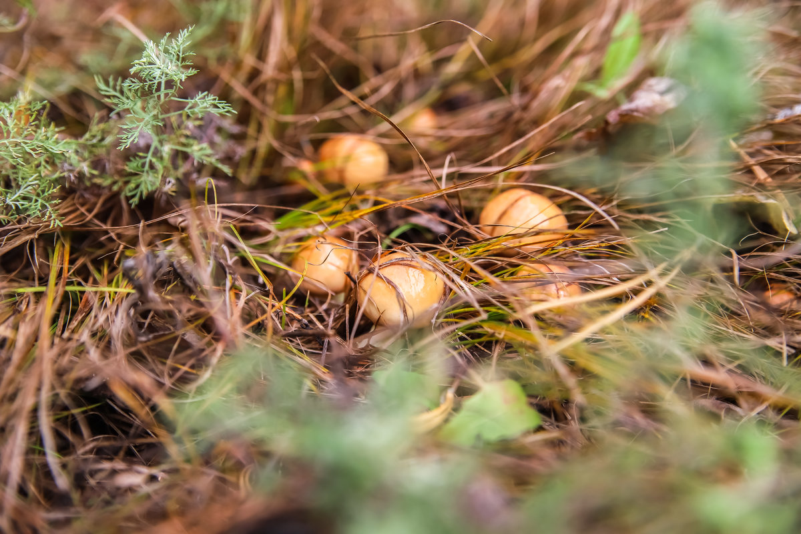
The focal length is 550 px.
So how far away from us is the green leaf at column 492, row 416 in this picture in centimetres? Answer: 17.1
In this picture, how far from the camera is the small mushroom cap at column 523, row 219 in centimetres? Answer: 22.2
Which of the spot at column 611, row 183 and the spot at column 527, row 373 is at the greater distance from the camera? Answer: spot at column 611, row 183
Give me the depth of the feathery green plant at column 161, row 117. In centimetres, please. Answer: 21.2
